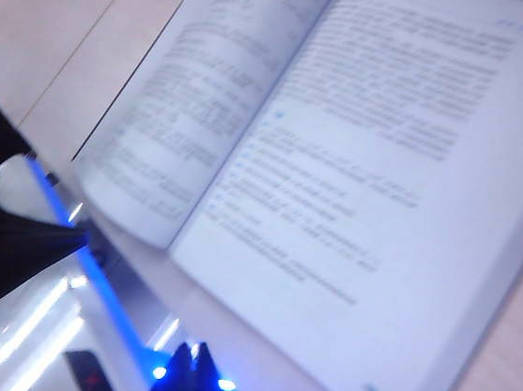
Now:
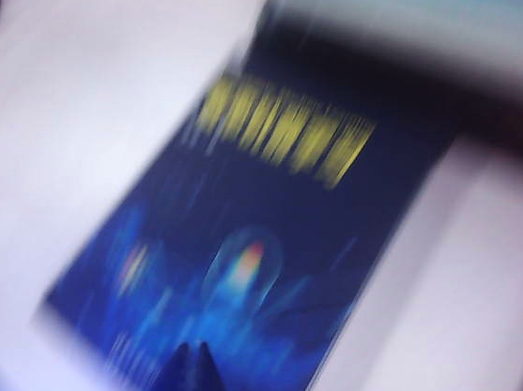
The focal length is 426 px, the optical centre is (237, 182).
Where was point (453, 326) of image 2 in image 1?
out of view
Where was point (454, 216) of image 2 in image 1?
out of view
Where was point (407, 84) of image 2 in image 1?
out of view
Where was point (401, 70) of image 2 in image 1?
out of view
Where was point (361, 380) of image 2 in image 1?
out of view
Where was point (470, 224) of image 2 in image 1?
out of view
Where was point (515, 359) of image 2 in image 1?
out of view
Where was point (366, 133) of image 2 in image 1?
out of view
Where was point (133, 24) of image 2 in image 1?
out of view
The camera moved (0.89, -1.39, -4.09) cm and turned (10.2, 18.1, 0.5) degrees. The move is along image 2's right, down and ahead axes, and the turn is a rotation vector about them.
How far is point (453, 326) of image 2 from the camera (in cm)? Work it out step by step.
Same point in image 1: out of view, so can't triangulate
Estimated depth ≈ 27.3 cm
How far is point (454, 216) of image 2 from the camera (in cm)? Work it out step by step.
Same point in image 1: out of view, so can't triangulate
Estimated depth ≈ 30.8 cm
